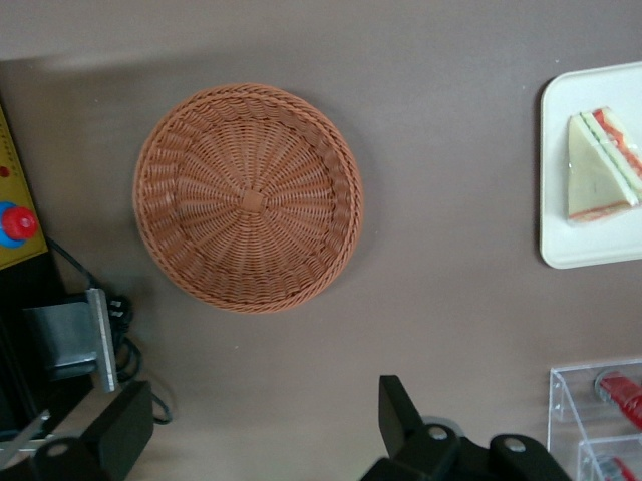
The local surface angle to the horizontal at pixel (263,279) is 40 deg.
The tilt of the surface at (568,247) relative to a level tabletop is 1 deg.
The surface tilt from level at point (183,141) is 48 deg.
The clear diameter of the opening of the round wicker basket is 27 centimetres.
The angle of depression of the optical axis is 76 deg.
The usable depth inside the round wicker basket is 4 centimetres.
